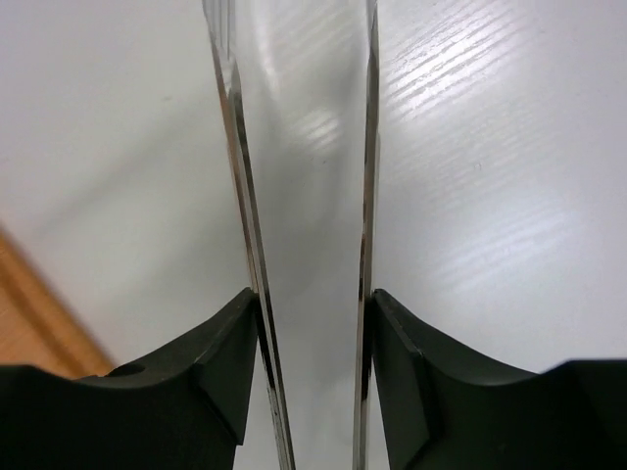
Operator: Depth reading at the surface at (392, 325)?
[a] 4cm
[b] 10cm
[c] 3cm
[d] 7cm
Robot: b
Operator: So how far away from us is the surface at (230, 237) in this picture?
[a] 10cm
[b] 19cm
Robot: b
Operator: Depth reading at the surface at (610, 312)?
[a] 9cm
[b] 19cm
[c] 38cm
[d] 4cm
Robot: b
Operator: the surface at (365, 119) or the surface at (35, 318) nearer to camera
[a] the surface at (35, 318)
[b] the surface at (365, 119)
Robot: b
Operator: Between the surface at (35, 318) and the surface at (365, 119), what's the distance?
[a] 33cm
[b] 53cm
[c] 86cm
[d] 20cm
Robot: d
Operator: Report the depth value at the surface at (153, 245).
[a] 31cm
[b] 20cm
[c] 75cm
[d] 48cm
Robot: b
